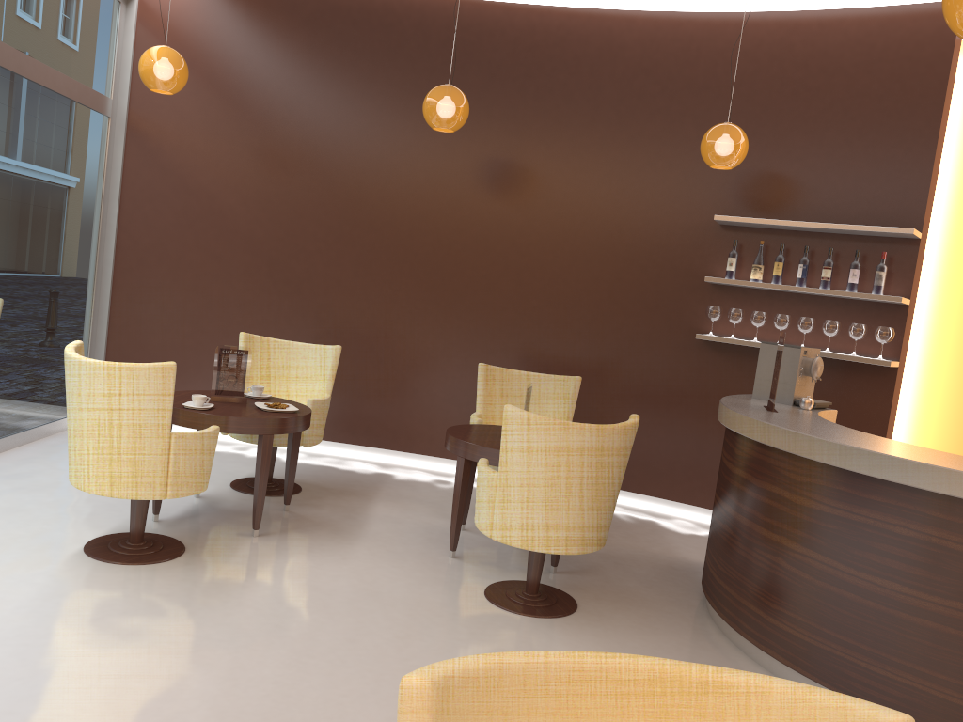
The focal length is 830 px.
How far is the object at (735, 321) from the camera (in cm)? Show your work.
Edge pixels: (737, 308), (731, 338)
Physical size ~ 22.8 cm
Apparent size = sqrt((737 - 731)**2 + (338 - 308)**2) = 31 px
Depth = focal length * physical size / apparent size = 830 * 22.8 / 31 = 610.5 cm
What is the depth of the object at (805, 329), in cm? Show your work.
Edge pixels: (806, 316), (803, 347)
Physical size ~ 21.8 cm
Apparent size = sqrt((806 - 803)**2 + (347 - 316)**2) = 31 px
Depth = focal length * physical size / apparent size = 830 * 21.8 / 31 = 583.7 cm
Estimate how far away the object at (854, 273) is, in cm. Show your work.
Edge pixels: (858, 249), (851, 292)
Physical size ~ 29.2 cm
Apparent size = sqrt((858 - 851)**2 + (292 - 249)**2) = 44 px
Depth = focal length * physical size / apparent size = 830 * 29.2 / 44 = 550.8 cm
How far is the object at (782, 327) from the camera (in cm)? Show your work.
Edge pixels: (783, 313), (778, 344)
Physical size ~ 22.3 cm
Apparent size = sqrt((783 - 778)**2 + (344 - 313)**2) = 31 px
Depth = focal length * physical size / apparent size = 830 * 22.3 / 31 = 597.1 cm
